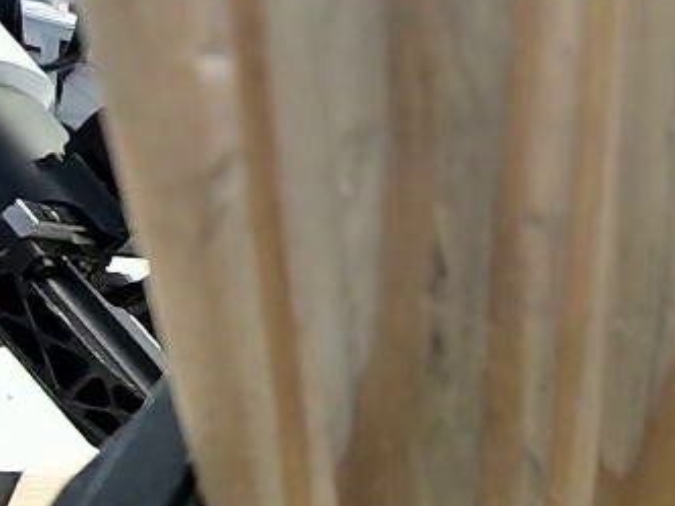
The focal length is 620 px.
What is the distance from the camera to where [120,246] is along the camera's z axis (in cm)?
21.4

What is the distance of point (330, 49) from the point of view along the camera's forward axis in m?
0.057

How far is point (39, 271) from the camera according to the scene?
0.187m

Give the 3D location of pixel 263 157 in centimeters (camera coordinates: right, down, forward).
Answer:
(-0.7, -0.9, 6.0)

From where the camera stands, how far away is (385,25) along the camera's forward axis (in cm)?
5.7

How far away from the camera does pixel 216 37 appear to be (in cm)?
5.4

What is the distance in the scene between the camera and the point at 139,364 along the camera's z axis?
0.592ft

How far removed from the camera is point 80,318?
184 mm

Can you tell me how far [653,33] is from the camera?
0.165 ft

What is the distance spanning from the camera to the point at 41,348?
0.182 metres

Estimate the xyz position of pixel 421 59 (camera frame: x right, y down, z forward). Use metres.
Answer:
(0.008, -0.018, 0.057)
